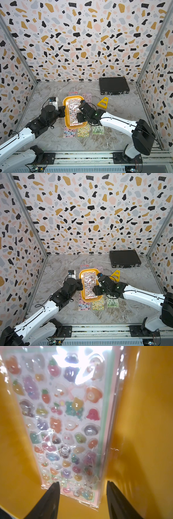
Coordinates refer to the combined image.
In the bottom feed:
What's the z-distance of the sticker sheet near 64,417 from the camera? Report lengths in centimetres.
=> It's roughly 9.1 cm from the lens.
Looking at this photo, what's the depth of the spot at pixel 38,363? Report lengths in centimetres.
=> Roughly 7.1 cm from the viewpoint.
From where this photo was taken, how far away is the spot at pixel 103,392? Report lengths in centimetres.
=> 7.3 cm from the camera.
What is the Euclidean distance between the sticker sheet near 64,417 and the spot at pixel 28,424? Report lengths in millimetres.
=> Roughly 44 mm.
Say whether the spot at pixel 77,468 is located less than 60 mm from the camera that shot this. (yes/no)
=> no
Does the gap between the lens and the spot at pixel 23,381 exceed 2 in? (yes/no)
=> yes
